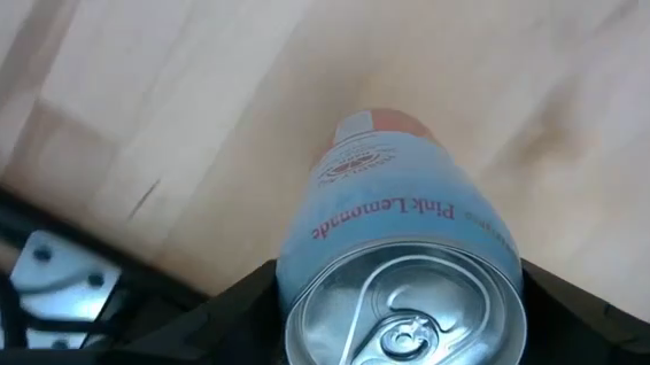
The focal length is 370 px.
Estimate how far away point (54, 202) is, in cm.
22.2
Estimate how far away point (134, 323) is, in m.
0.210
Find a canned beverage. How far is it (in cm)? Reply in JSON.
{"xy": [399, 263], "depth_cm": 8.0}
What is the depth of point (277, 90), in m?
0.210
